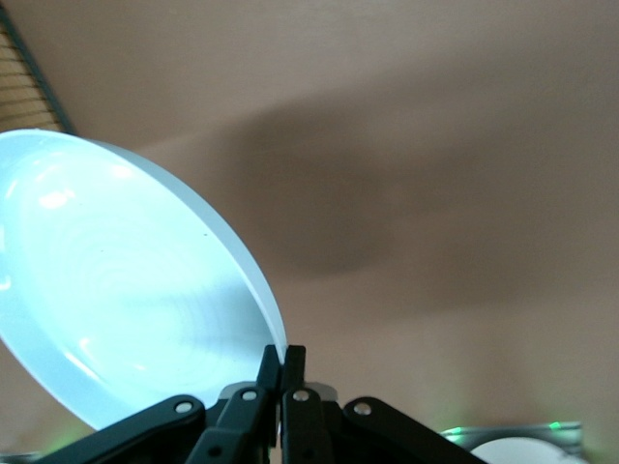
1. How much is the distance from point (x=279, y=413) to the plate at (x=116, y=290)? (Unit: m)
0.108 metres
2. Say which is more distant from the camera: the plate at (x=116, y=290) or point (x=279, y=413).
the plate at (x=116, y=290)
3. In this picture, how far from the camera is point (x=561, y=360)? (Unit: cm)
46.1 centimetres
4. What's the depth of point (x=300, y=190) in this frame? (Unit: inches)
16.3 inches
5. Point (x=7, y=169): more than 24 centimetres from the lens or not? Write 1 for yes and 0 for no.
0
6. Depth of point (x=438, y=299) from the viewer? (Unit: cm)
45.0 centimetres
